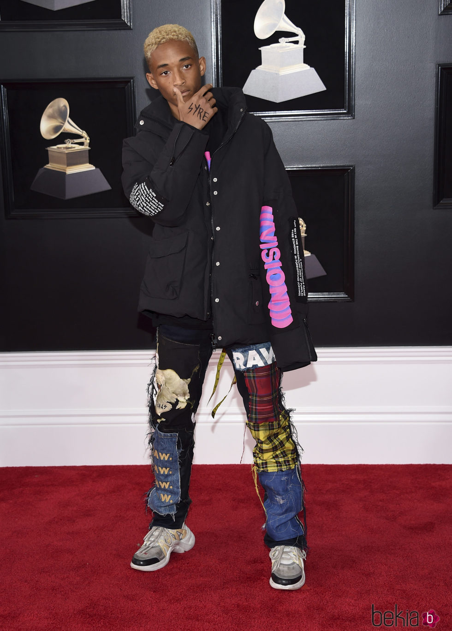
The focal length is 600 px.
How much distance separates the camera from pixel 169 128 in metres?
1.93

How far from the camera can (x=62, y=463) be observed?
298 centimetres

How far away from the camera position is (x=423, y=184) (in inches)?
109

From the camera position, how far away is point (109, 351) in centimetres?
294

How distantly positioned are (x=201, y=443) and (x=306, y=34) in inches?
77.6

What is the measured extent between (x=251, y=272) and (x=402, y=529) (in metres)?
1.20

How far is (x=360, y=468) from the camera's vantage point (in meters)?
2.87

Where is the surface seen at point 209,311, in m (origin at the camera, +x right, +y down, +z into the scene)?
(-0.05, -0.01, 1.92)

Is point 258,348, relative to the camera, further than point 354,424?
No

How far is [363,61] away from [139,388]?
186 centimetres

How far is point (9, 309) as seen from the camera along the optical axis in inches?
115

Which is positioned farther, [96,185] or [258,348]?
[96,185]

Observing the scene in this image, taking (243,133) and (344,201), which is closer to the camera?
(243,133)

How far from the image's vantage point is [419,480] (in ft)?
8.90

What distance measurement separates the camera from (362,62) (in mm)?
2682

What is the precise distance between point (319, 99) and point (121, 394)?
66.7 inches

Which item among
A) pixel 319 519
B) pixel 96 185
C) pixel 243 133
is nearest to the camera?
pixel 243 133

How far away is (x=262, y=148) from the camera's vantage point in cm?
193

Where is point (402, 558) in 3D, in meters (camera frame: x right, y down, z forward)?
(0.62, 0.85, 2.08)

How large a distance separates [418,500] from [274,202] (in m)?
1.45

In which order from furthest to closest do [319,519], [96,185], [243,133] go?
[96,185] → [319,519] → [243,133]

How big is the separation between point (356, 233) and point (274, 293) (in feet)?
3.52

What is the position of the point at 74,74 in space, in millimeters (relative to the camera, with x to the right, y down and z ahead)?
(-695, -1105, 2732)
